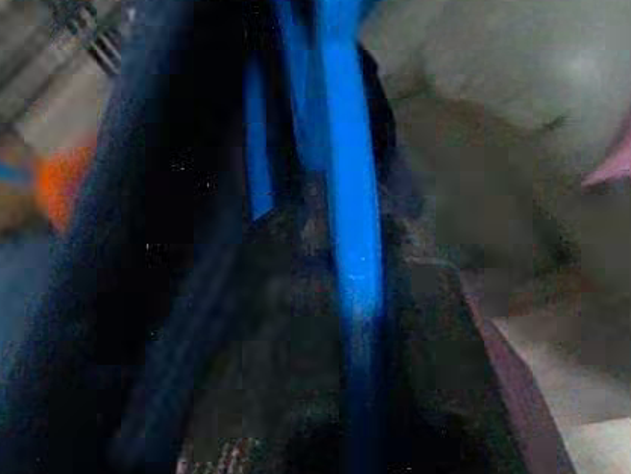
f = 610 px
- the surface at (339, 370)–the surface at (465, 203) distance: 0.920 m
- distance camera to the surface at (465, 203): 0.951 m
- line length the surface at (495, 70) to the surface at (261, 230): 0.606 m
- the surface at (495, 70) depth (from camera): 0.628 m
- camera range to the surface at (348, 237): 0.071 m
